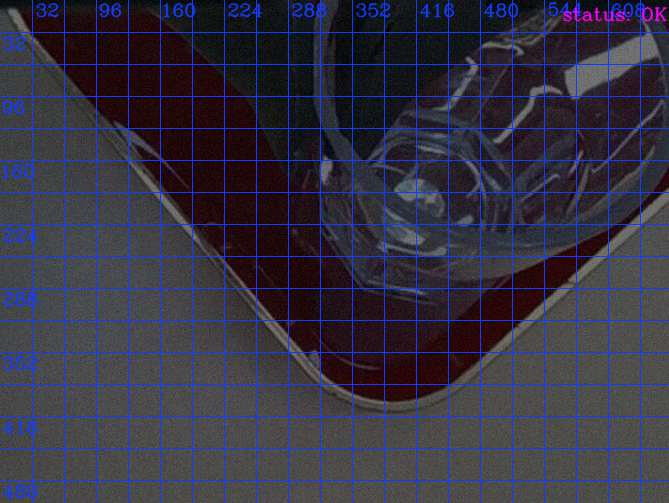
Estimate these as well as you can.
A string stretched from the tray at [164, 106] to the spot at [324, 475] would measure 11.2cm.
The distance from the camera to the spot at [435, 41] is 8.7cm.
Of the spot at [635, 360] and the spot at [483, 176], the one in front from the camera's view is the spot at [483, 176].
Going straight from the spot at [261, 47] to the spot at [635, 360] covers 18.2cm.
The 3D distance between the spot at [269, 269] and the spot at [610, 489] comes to 11.8cm.
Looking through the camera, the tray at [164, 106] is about 21.2cm away.
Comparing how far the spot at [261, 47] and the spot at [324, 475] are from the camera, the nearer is the spot at [261, 47].
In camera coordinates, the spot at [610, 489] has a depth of 23.0cm.
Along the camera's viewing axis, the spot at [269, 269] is 21.3cm out.
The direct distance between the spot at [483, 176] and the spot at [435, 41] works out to 11.1cm.
